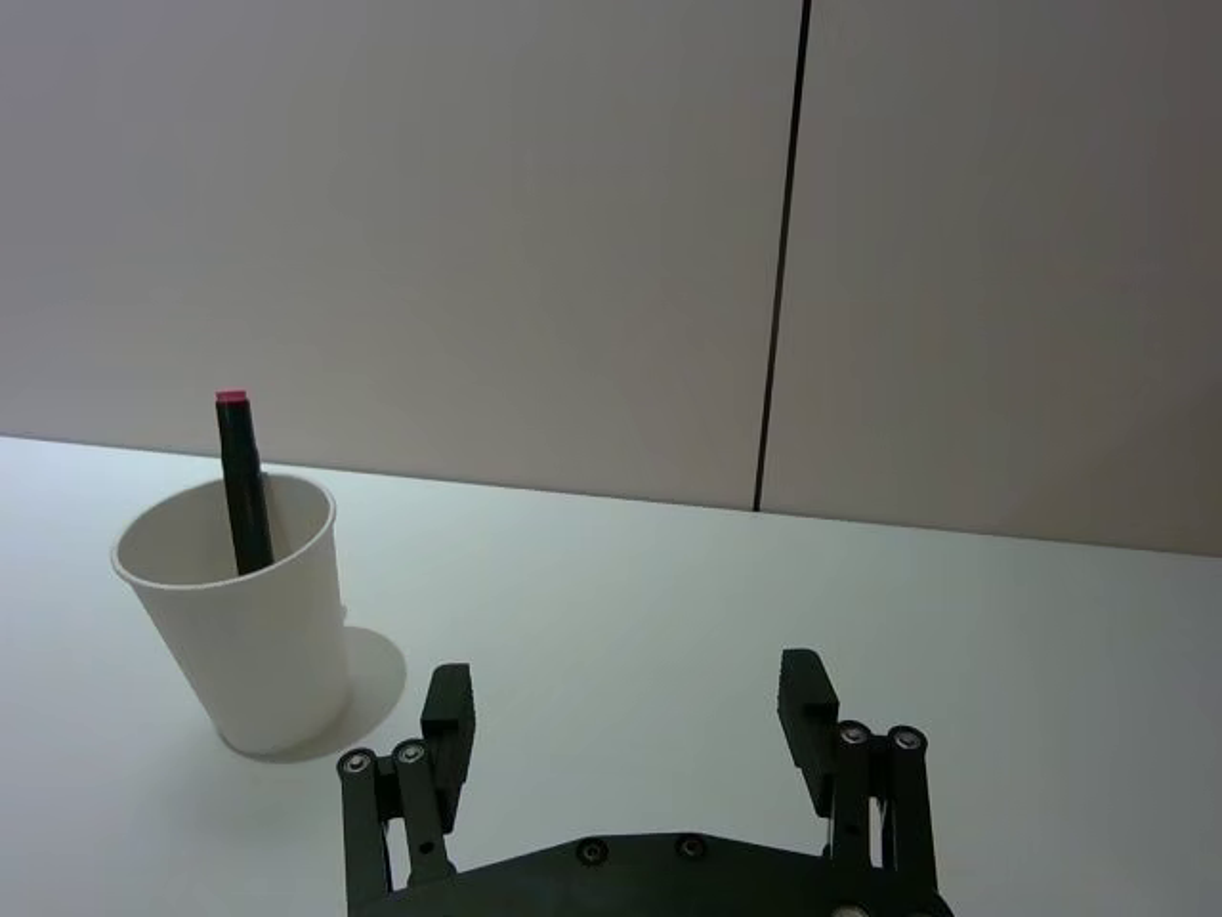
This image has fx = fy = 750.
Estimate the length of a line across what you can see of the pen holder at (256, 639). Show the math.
Real span ~ 12.9 cm
Edges: (193, 487), (339, 713)
Span in pixels = sqrt((339 - 193)**2 + (713 - 487)**2) = 269 px
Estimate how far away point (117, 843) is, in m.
0.324
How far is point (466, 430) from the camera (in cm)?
55.3
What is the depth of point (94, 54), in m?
0.461
